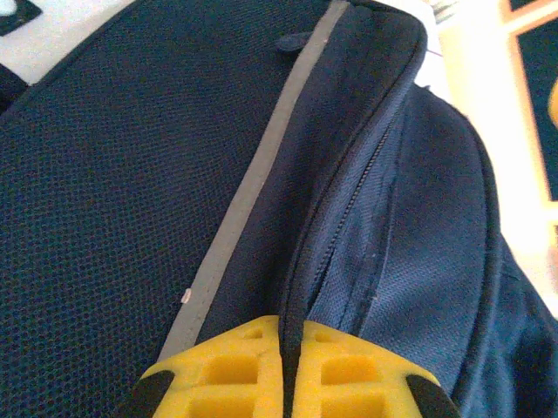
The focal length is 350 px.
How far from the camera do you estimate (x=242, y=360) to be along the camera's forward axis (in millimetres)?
72

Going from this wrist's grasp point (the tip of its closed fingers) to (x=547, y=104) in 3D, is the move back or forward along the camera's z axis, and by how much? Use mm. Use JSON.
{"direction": "forward", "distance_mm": 506}

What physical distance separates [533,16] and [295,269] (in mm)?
770

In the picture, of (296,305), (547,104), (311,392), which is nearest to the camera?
(311,392)

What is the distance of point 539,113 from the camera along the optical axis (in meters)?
0.609

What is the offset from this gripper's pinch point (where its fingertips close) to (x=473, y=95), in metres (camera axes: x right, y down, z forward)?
(0.387, -0.263, 0.582)

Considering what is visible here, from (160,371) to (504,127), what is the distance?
0.762 m

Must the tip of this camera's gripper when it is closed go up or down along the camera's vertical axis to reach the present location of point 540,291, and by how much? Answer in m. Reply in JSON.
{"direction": "down", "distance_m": 0.116}

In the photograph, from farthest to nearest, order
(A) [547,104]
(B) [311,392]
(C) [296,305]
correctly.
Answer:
(A) [547,104] → (C) [296,305] → (B) [311,392]

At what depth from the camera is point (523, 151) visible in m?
0.631

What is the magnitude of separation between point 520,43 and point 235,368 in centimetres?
78.0

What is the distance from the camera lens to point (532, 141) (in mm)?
620

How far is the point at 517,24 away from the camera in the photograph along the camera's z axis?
616 mm

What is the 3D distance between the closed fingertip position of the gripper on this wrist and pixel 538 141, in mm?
718

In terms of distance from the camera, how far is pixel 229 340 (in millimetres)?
77

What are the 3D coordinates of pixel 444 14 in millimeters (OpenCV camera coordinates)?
(331, -390, 677)

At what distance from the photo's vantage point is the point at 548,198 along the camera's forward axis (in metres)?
0.612

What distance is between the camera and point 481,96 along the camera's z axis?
668 mm

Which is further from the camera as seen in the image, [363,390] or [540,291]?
[540,291]

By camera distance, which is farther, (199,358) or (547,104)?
(547,104)

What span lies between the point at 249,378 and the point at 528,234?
74.1 cm

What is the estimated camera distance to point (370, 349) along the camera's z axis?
7.3 centimetres

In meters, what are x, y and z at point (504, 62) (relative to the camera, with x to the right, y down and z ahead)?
(0.423, -0.278, 0.636)

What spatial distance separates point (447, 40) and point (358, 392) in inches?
32.05

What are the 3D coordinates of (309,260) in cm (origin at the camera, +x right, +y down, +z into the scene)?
(0.7, 1.2, 8.1)

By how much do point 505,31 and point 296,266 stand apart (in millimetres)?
769

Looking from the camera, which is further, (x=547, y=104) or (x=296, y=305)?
(x=547, y=104)
